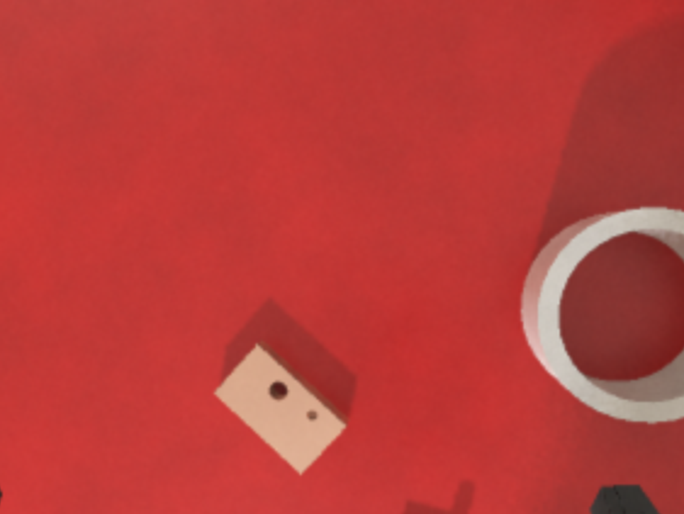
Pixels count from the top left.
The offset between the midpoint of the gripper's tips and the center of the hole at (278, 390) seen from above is 2.3 inches.
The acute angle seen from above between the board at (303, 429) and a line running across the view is 42°.
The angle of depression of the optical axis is 85°.
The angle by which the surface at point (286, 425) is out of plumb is 90°.
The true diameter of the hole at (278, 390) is 0.4 inches.
